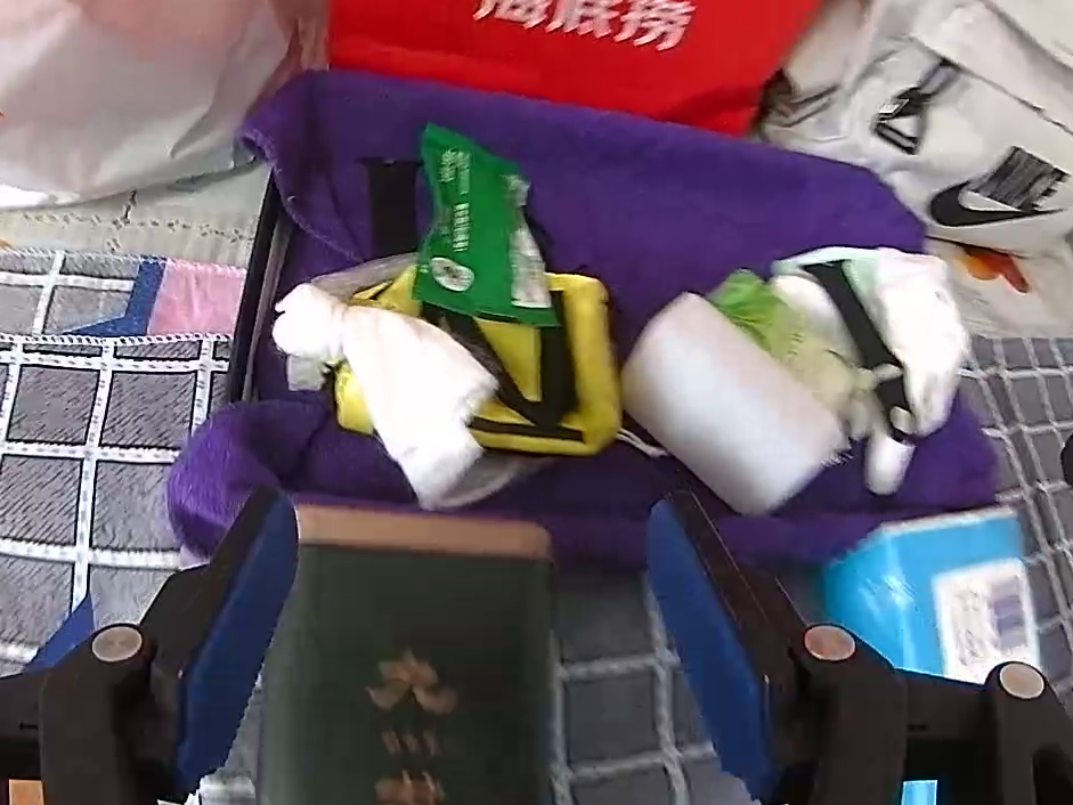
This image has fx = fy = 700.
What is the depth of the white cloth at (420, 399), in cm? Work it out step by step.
Actual size ~ 8.0 cm
Edges: (319, 288), (477, 462)
Apparent size = sqrt((477 - 319)**2 + (462 - 288)**2) = 235 px
Distance = focal length * actual size / apparent size = 700 * 8.0 / 235 = 23.8 cm
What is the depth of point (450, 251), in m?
0.27
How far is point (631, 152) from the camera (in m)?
0.34
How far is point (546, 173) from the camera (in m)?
0.34
